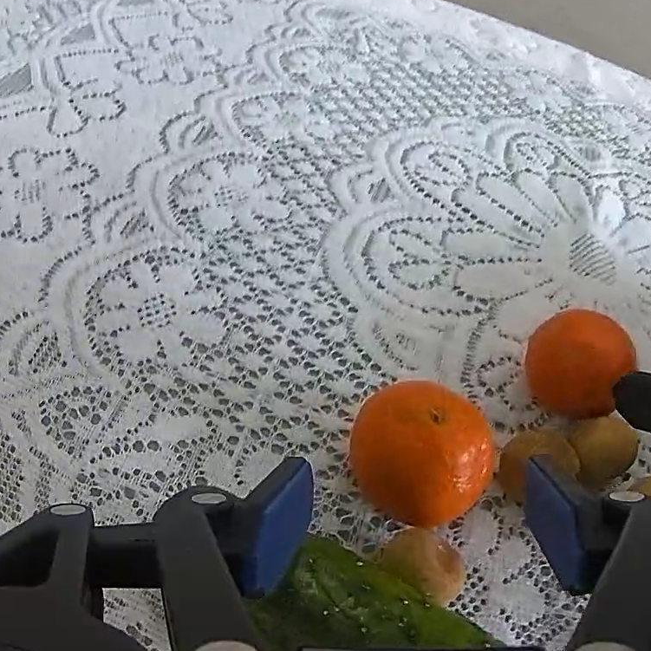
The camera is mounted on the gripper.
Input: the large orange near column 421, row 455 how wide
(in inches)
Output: 1.8 in
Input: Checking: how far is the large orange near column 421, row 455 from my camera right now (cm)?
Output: 18.5 cm
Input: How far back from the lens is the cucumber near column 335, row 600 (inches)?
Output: 5.8 in
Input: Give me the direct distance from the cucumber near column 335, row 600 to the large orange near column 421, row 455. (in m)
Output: 0.053 m
